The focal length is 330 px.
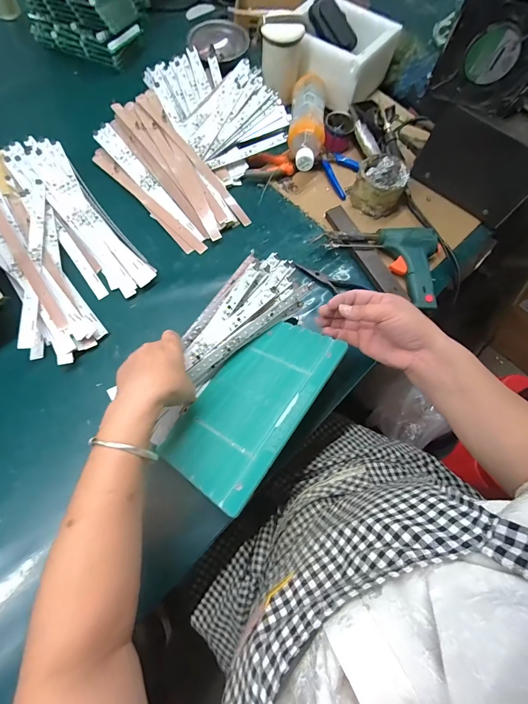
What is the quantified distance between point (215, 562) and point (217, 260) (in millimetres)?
459

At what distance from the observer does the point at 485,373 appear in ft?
1.202

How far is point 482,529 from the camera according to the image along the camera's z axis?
21.5cm

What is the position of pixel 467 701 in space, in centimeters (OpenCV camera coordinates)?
(9.2, 15.7, 14.7)

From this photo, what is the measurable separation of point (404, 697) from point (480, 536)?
0.099 meters

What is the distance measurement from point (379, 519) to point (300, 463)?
0.858ft

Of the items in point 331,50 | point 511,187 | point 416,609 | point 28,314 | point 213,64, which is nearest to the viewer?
point 416,609

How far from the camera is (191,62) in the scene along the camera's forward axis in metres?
0.614

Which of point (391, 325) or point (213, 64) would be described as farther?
point (213, 64)

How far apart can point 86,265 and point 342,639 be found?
552mm

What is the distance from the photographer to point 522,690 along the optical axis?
142 millimetres

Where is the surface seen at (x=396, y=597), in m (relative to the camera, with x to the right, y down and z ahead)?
(0.084, 0.155, 0.206)

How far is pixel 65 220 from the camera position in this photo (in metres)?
0.512

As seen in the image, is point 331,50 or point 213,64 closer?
point 331,50

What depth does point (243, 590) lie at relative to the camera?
43.9cm

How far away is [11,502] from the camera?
39.6cm

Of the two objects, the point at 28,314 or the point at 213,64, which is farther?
the point at 213,64

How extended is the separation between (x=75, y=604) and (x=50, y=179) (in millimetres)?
570

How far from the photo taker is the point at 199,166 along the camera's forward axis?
0.557 meters

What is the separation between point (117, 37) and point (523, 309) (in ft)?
4.344

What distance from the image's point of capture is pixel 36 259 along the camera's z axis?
477mm

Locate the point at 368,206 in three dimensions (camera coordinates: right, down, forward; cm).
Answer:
(18.0, -25.1, 56.2)

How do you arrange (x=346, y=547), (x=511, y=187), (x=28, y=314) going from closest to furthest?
(x=346, y=547), (x=28, y=314), (x=511, y=187)
